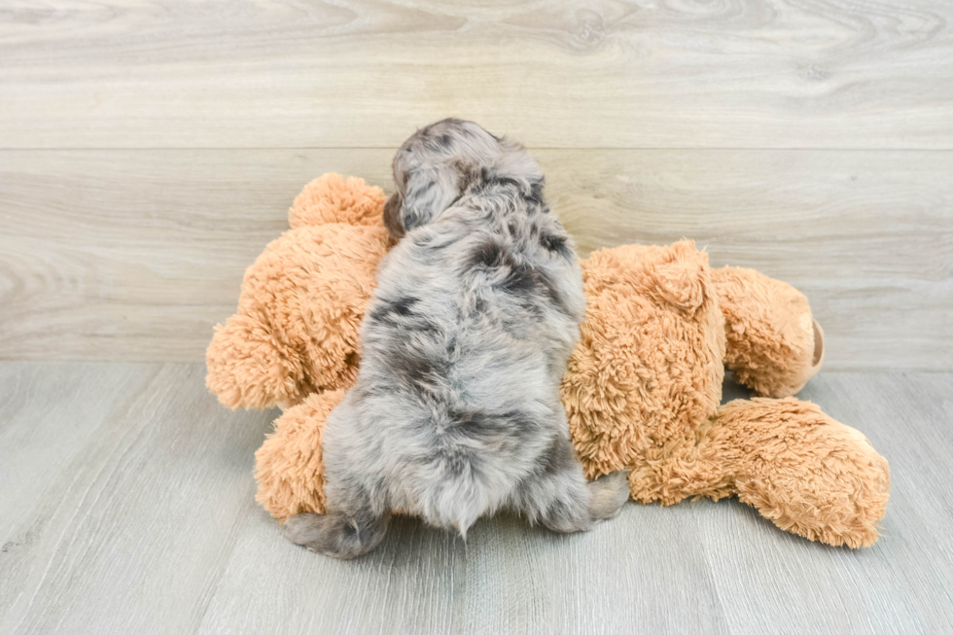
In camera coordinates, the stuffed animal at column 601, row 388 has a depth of 53.2 centimeters.
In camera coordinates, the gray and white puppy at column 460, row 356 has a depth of 46.6 centimeters.
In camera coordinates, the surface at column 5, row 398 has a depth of 67.8 centimeters.
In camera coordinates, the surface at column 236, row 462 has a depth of 60.7 centimeters.
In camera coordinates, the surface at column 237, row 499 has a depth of 57.1 centimeters.
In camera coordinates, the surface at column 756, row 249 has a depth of 65.1 centimeters.
